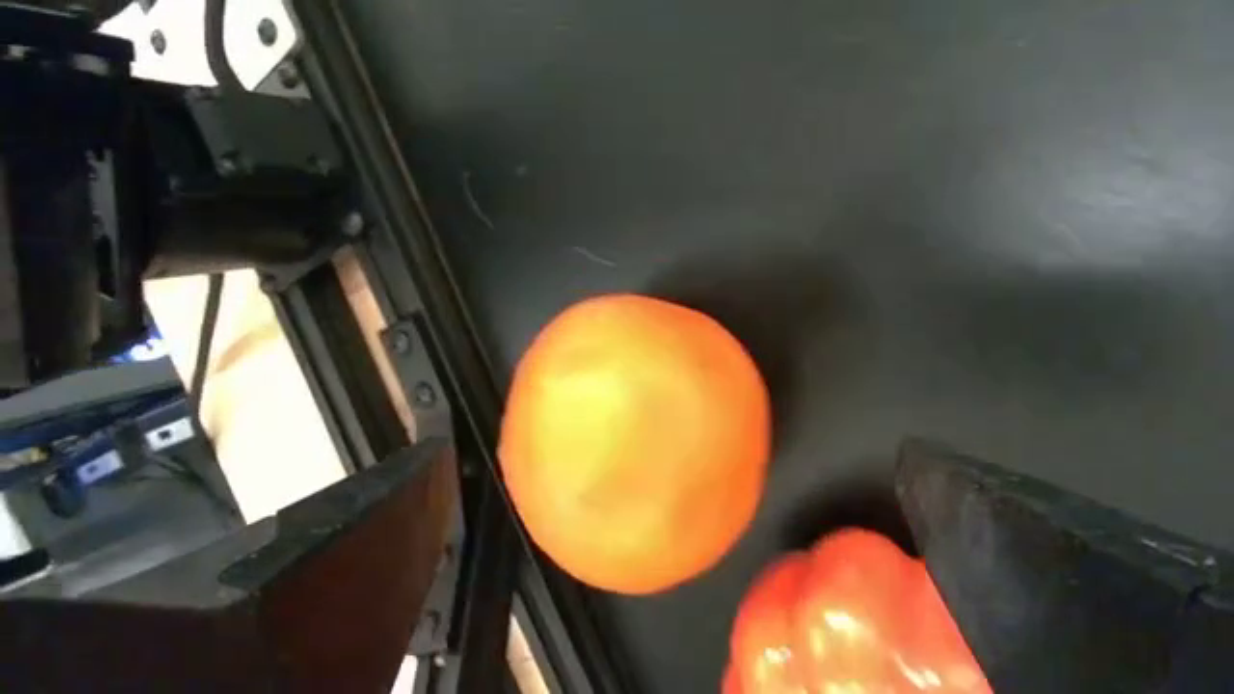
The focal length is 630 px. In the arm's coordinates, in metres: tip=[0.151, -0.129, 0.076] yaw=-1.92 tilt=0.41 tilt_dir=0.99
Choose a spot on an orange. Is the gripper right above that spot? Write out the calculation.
Orange: at (637, 463)
Spot straight below the gripper: (733, 395)
Offset right in the picture ≈ -0.016 m
Offset up in the picture ≈ -0.013 m
Picture right, in the arm's axes = (cos(yaw), sin(yaw)) = (cos(-1.92), sin(-1.92)) = (-0.342, -0.940)
Picture up, in the arm's axes = (-sin(yaw), cos(yaw)) = (0.940, -0.342)
Move = offset right × picture right + offset up × picture up = -0.016 × (-0.342, -0.940) + (-0.013) × (0.940, -0.342) = (-0.007, 0.019) m
Target = tip + move = (0.151, -0.129) + (-0.007, 0.019) = (0.144, -0.110) m
Length of the move = √((-0.007)² + 0.019²) = 0.02025 m
Lined up (within 0.02 m)? 0.02025 ≥ 0.02, so no
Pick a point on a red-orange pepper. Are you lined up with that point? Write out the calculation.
Red-orange pepper: at (837, 617)
Spot straight below the gripper: (733, 395)
Offset right in the picture ≈ 0.028 m
Offset up in the picture ≈ -0.047 m
Picture right, in the arm's axes = (cos(yaw), sin(yaw)) = (cos(-1.92), sin(-1.92)) = (-0.342, -0.940)
Picture up, in the arm's axes = (-sin(yaw), cos(yaw)) = (0.940, -0.342)
Move = offset right × picture right + offset up × picture up = 0.028 × (-0.342, -0.940) + (-0.047) × (0.940, -0.342) = (-0.054, -0.010) m
Target = tip + move = (0.151, -0.129) + (-0.054, -0.010) = (0.097, -0.139) m
Length of the move = √((-0.054)² + (-0.010)²) = 0.055 m
Lined up (within 0.02 m)? 0.055 ≥ 0.02, so no
